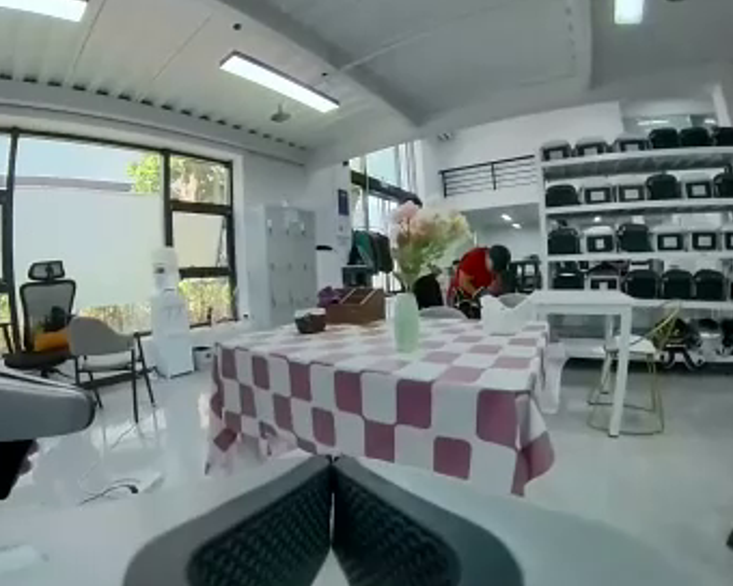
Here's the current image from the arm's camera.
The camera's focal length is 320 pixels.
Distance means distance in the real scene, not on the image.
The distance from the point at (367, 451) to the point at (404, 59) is 10.6 ft.
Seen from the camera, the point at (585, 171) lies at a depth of 9.0 ft.
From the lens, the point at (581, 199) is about 8.5 ft away.
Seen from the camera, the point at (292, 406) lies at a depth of 2.3 ft.
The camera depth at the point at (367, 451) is 1.9 ft.
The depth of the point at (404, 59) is 8.7 ft.
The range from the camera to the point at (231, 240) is 13.5 ft.
